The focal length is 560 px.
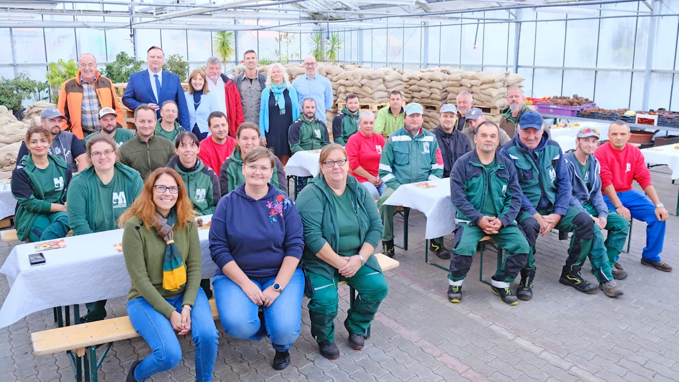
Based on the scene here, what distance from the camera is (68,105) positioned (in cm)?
637

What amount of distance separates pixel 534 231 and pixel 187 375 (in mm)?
3105

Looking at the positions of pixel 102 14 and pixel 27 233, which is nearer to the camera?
pixel 27 233

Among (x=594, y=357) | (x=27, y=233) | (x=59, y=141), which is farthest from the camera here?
(x=59, y=141)

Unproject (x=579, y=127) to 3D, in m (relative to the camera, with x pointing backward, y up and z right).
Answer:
(-9.66, 1.09, 4.10)

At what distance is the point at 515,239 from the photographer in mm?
4738

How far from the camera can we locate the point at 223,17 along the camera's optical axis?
18.0m

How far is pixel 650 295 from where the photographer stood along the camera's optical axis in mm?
4930

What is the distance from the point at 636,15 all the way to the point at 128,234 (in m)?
11.9

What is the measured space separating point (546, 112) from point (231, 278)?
11042 mm

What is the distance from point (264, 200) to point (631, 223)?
410 cm

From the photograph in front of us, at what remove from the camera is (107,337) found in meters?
3.14

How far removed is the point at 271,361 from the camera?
3.81m

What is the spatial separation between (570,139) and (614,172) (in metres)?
3.21

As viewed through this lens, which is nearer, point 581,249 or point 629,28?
point 581,249

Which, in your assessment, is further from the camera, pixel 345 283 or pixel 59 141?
pixel 59 141

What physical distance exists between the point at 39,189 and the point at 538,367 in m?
4.11

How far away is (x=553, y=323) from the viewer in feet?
14.4

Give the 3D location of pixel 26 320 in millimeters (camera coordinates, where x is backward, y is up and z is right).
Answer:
(-4395, -1011, -2437)

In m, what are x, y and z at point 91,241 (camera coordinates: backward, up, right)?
(-3.80, -0.34, -1.67)

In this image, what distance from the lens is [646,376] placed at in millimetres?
3654

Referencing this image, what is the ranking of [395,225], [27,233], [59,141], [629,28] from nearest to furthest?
[27,233] → [59,141] → [395,225] → [629,28]

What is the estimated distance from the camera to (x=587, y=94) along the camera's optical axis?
47.6 feet
